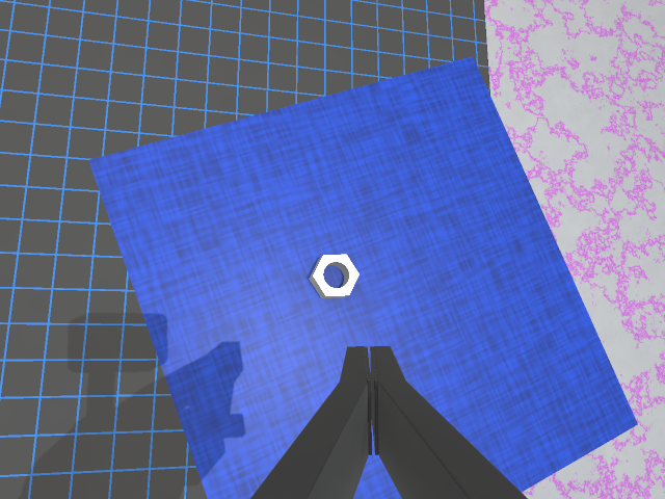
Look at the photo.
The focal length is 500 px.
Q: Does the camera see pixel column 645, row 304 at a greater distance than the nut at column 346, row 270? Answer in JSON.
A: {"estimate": true}
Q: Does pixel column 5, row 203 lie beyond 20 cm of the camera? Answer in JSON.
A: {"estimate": true}
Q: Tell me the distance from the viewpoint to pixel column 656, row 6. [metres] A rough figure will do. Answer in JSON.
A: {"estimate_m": 1.62}
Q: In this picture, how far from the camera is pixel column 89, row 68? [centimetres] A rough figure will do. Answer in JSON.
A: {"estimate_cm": 39}
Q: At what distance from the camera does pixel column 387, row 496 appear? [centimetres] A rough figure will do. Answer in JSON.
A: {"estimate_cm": 38}
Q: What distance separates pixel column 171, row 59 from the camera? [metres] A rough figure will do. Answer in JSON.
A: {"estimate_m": 0.41}
